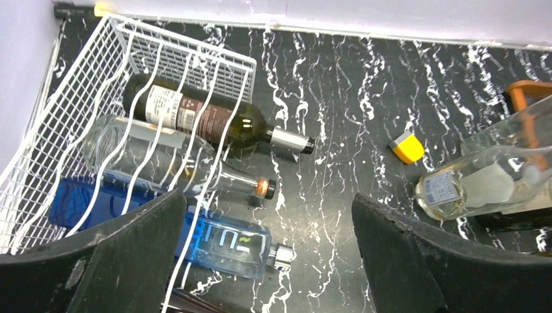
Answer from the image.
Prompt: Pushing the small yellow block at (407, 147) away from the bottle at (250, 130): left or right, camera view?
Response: Right.

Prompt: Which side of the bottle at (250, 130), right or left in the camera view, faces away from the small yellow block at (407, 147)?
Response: Left.

